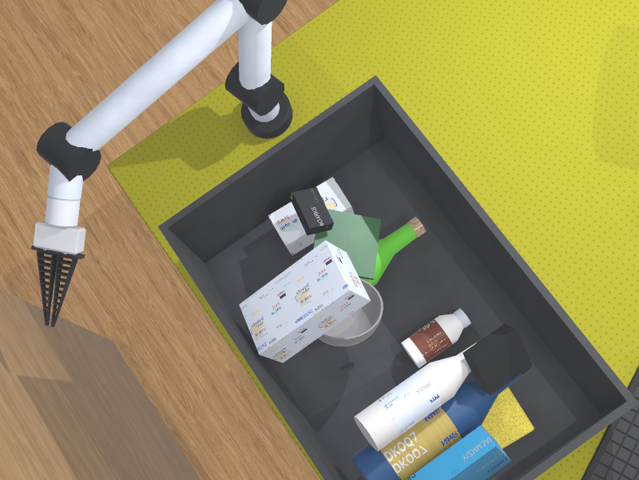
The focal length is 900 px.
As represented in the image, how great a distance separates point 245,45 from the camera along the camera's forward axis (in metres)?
1.37

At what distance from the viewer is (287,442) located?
2253mm

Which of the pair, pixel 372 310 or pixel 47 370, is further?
pixel 47 370

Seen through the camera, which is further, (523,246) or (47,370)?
(47,370)

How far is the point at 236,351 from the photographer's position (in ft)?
4.94

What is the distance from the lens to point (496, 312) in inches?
57.52

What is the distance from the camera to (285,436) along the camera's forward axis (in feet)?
7.41

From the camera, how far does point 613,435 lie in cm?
137.3

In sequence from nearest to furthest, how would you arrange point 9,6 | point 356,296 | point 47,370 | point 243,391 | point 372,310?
point 356,296, point 372,310, point 47,370, point 243,391, point 9,6

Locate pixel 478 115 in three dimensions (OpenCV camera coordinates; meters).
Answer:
(0.274, -0.215, 1.559)

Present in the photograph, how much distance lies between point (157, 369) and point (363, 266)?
1086 mm

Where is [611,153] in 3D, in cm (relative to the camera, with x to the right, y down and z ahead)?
(48.9, -14.5, 150.9)

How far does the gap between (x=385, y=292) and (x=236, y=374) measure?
3.018 feet

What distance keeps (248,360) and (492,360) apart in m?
0.35

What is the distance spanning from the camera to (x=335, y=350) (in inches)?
58.28

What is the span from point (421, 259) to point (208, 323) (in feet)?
3.27

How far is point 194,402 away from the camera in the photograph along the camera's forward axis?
7.585ft
